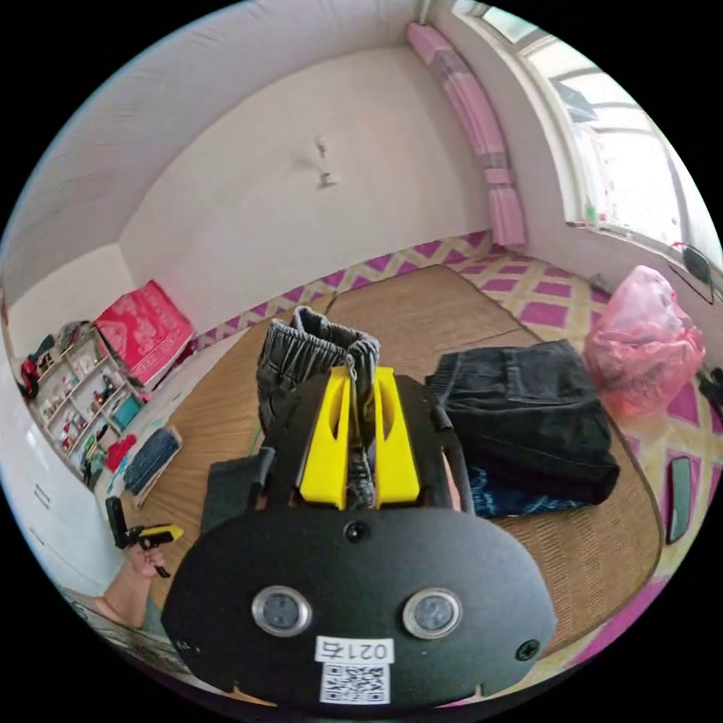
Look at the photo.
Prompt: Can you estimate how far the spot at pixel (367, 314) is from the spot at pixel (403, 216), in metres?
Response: 1.33 meters.

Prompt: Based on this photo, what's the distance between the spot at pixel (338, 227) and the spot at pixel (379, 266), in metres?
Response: 0.63 meters.

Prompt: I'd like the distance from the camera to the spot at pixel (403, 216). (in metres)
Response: 1.91 meters.

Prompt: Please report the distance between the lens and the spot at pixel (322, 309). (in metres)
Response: 2.04 meters.

